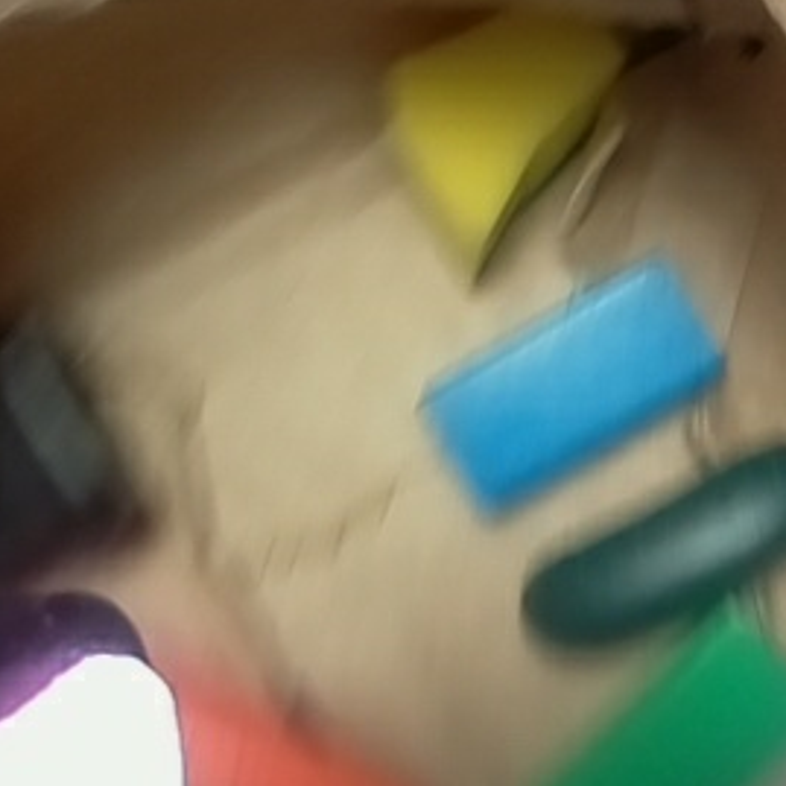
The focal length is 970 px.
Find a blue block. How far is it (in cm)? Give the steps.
Location: (577, 381)
Opposite edges: (451, 461), (697, 310)
Apparent size = √((697 − 451)² + (461 − 310)²) = 289 px
Actual size ≈ 5.9 cm
Distance = focal length × actual size ÷ apparent size = 970 × 5.9 ÷ 289 = 19.8 cm
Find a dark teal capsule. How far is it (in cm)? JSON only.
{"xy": [682, 542], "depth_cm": 18.4}
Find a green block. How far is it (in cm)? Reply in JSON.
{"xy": [676, 764], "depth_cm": 17.8}
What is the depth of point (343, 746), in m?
0.183
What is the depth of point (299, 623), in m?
0.190
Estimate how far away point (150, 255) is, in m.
0.203
